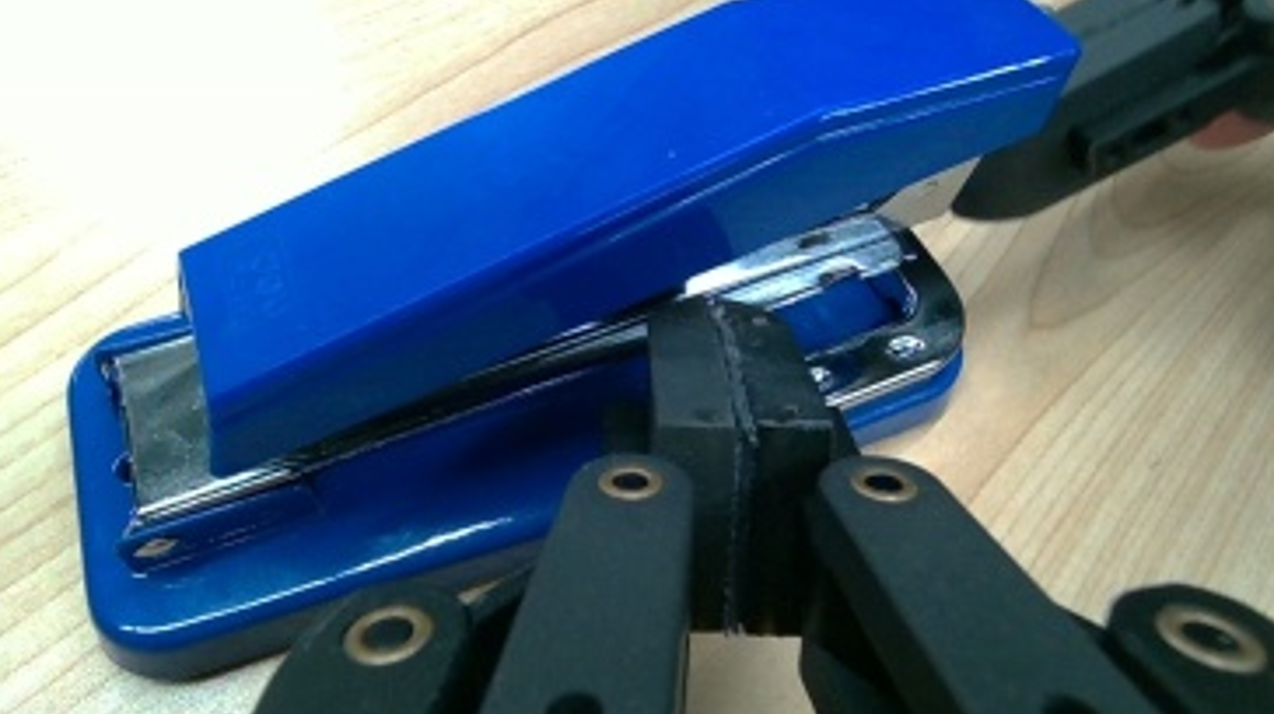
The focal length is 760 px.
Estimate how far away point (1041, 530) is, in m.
0.123
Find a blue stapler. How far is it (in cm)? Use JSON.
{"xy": [337, 428], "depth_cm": 8.6}
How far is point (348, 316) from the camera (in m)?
0.078
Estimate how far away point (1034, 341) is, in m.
0.145
